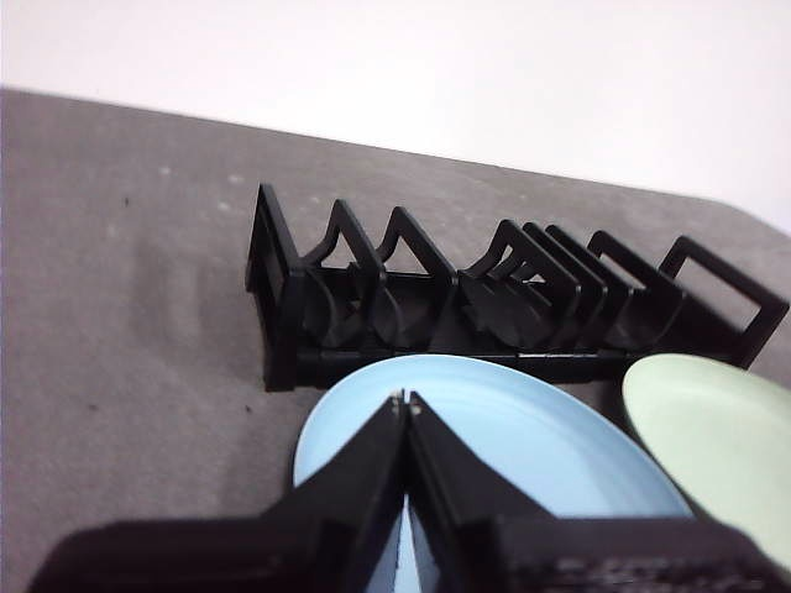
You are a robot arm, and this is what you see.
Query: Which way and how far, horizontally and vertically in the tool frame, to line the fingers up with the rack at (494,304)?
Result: 7.0cm to the right, 8.6cm down
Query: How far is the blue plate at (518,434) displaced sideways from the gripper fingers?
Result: 6.8cm to the right
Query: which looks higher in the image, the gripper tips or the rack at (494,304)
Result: the rack at (494,304)
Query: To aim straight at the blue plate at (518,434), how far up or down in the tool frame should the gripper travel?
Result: 12.5cm down
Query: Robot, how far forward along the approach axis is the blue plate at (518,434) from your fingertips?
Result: about 17.5cm
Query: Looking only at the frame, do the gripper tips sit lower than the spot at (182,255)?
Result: yes
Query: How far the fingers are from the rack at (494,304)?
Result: about 31.2cm
